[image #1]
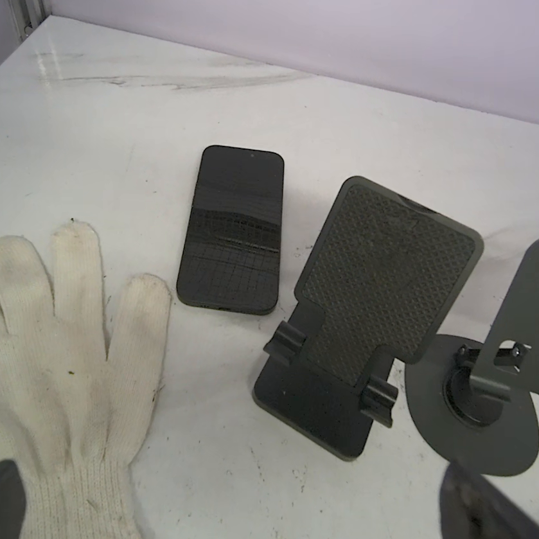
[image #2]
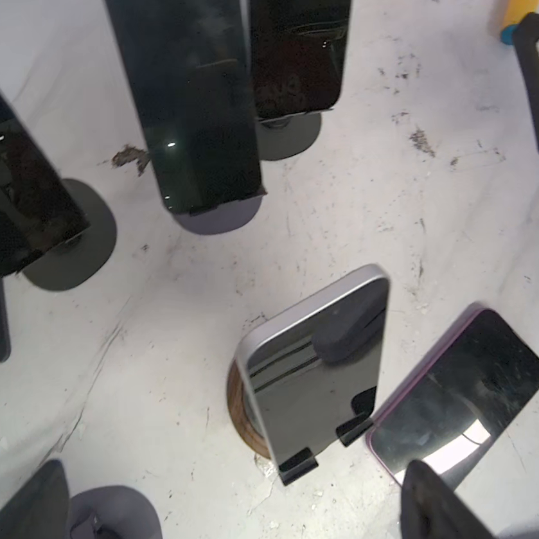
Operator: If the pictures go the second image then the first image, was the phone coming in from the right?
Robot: yes
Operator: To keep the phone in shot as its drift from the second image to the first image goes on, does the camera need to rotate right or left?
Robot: left
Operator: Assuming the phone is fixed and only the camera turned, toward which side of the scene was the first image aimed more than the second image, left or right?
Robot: right
